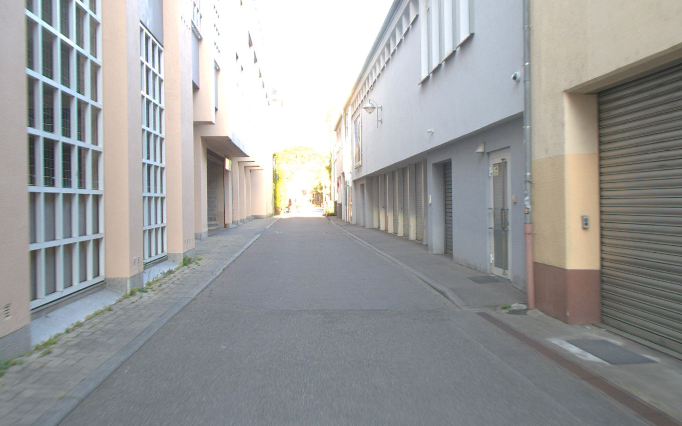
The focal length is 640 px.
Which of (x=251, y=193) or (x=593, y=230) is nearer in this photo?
(x=593, y=230)

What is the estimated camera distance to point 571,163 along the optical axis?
8.06 m

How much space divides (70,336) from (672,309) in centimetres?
633

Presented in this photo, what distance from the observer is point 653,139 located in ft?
22.5

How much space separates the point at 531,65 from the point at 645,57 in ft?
9.05

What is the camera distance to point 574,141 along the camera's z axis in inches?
318

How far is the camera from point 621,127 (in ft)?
25.5

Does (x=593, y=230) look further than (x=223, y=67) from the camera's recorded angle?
No

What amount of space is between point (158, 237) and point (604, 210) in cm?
881

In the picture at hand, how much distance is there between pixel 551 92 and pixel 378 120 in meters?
18.0

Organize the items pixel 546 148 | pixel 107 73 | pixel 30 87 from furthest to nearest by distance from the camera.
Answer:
pixel 107 73 → pixel 546 148 → pixel 30 87

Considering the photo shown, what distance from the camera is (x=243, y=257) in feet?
55.9

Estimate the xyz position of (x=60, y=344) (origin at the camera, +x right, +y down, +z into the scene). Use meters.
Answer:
(-2.79, 1.25, 6.44)

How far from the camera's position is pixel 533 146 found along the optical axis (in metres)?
9.12

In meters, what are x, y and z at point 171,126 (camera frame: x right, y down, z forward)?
(-3.70, -1.79, 13.95)

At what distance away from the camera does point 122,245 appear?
9626 millimetres

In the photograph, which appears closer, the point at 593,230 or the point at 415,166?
the point at 593,230

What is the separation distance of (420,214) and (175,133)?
11147 mm

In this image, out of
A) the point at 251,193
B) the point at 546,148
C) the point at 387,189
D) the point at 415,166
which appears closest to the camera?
the point at 546,148

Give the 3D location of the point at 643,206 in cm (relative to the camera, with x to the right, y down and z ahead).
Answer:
(345, -7, 722)

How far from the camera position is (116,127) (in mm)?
9548

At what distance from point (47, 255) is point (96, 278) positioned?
180 centimetres

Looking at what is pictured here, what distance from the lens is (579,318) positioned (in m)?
8.10
